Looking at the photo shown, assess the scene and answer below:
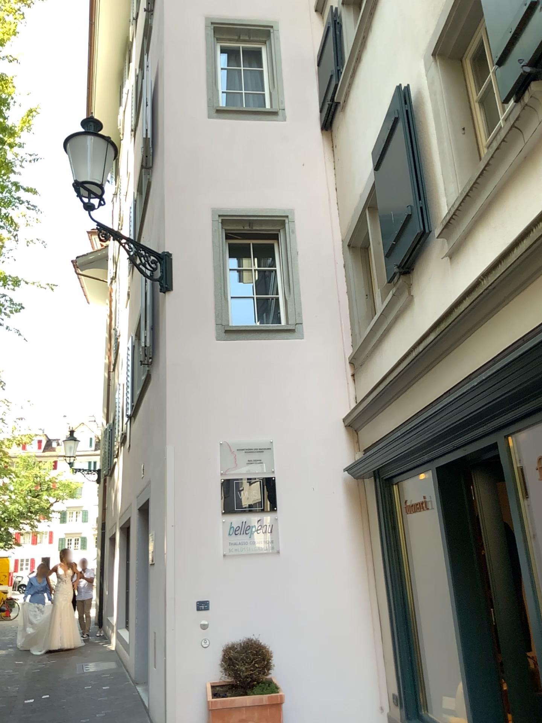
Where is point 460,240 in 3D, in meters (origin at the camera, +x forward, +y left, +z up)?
(3.34, -1.04, 0.66)

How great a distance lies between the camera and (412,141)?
4.02 metres

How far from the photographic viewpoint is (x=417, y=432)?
354cm

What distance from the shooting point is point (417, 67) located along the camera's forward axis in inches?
158

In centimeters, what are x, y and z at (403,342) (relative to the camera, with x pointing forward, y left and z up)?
(423, -93, 12)

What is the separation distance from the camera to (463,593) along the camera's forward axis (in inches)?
150

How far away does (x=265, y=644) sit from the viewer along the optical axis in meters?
4.64

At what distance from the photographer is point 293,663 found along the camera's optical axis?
4629 millimetres

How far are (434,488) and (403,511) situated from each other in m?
0.65

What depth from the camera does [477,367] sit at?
9.53ft

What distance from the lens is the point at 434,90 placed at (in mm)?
3848

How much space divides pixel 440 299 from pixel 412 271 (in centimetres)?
56

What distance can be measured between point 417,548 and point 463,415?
192 centimetres

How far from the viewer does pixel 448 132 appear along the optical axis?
145 inches

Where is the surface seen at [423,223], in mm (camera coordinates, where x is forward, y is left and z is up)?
(3758, -945, 851)
